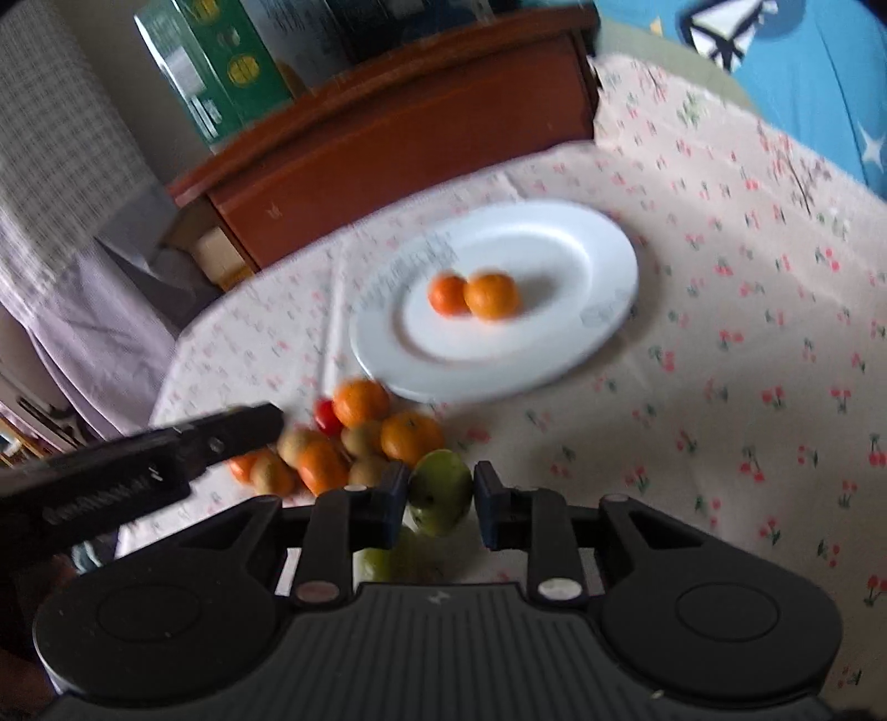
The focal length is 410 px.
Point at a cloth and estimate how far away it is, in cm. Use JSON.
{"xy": [734, 404], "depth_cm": 16.6}
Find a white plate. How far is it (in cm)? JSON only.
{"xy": [571, 261], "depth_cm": 27.5}
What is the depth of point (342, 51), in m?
0.483
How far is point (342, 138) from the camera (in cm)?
36.9
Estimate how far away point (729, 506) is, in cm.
13.9
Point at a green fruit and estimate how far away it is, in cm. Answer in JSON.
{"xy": [442, 486], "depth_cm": 13.5}
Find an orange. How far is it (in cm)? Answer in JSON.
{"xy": [491, 294], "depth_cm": 24.8}
